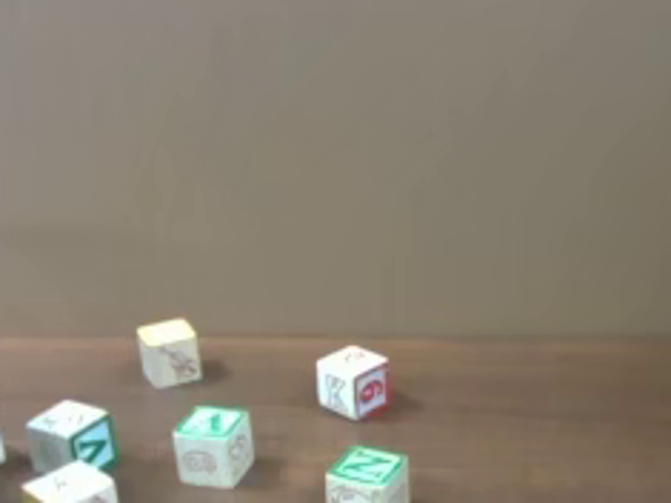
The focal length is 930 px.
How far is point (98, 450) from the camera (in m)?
0.475
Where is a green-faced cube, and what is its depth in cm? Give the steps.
Location: (72, 430)
Edge pixels: (29, 435), (112, 435)
Size in pixels = 112 − 29 = 83 px
True size ≈ 4.0 cm
Distance = focal length × true size ÷ size in pixels = 930 × 4.0 ÷ 83 = 44.8 cm
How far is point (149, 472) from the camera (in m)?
0.482
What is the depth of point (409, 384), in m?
0.575
